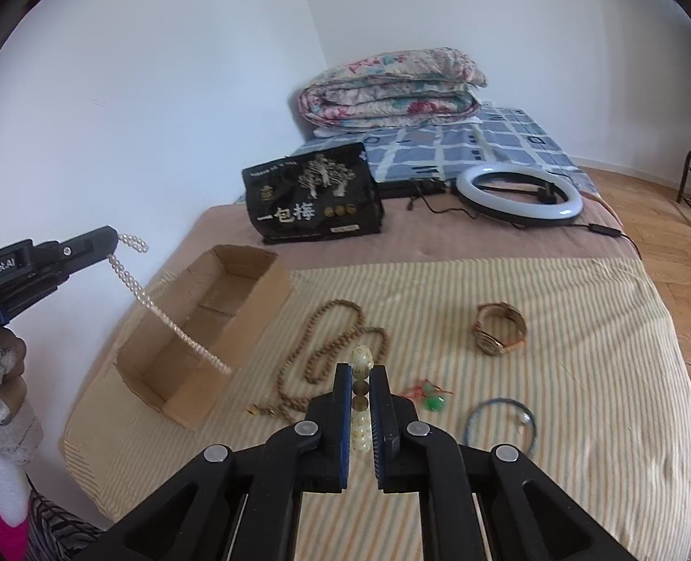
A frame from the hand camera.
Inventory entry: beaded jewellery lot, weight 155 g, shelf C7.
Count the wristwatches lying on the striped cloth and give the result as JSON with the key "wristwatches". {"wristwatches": 1}
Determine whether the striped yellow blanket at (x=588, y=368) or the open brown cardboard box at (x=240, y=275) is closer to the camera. The striped yellow blanket
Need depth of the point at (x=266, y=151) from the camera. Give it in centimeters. 97.2 centimeters
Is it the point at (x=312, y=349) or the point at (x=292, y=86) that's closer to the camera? The point at (x=312, y=349)
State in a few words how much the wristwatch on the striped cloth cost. Can't tell from the photo.
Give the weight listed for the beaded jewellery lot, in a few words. 155 g
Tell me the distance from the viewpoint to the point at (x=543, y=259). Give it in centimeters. 33.6 centimeters
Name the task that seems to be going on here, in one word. Tidying
